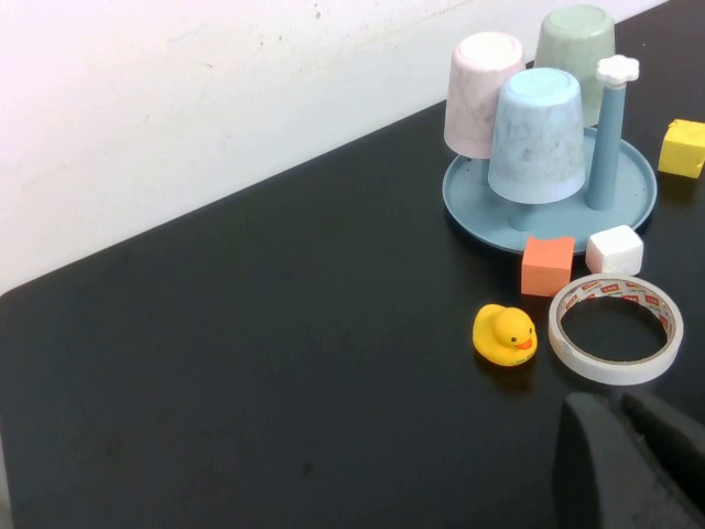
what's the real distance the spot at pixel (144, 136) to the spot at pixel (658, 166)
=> 47.9 cm
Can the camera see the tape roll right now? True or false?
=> true
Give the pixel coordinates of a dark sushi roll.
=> no dark sushi roll visible
